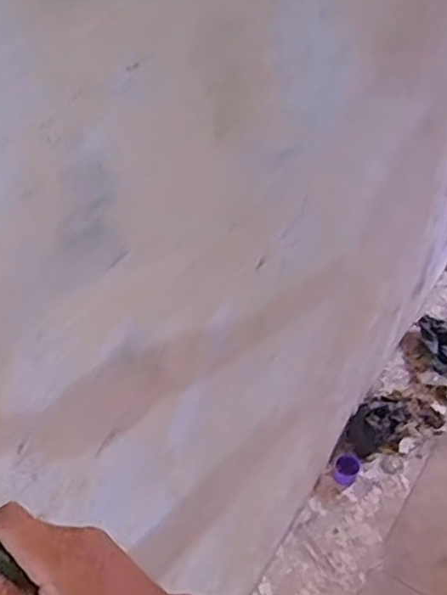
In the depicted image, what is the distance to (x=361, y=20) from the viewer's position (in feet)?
3.144

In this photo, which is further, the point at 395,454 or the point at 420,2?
the point at 395,454

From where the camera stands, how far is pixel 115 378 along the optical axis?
0.574 m

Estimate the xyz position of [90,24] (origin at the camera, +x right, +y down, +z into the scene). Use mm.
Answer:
(-76, -157, 395)

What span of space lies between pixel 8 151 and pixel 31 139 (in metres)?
0.019

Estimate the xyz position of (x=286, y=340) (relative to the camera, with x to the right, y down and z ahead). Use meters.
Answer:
(0.096, 0.066, 1.000)

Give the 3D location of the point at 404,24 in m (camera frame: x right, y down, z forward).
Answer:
(0.277, -0.417, 1.011)

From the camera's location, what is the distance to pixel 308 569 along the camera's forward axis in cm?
152.3

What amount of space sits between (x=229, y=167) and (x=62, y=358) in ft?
0.830

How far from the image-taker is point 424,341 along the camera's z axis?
1.956 metres

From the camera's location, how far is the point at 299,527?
1.584 meters

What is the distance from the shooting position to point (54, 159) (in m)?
0.411

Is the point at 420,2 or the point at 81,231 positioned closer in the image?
the point at 81,231

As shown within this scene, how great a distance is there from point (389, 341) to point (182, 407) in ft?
4.116

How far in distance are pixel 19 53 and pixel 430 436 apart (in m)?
1.607

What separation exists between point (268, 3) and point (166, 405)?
0.396m

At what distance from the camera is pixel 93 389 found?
54.6 cm

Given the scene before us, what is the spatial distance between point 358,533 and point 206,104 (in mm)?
1316

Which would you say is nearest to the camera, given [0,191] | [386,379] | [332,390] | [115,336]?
[0,191]

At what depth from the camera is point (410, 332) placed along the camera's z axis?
1.998m

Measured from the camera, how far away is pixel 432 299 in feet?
7.060

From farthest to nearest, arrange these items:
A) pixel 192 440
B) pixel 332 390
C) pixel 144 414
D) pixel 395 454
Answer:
pixel 395 454 → pixel 332 390 → pixel 192 440 → pixel 144 414
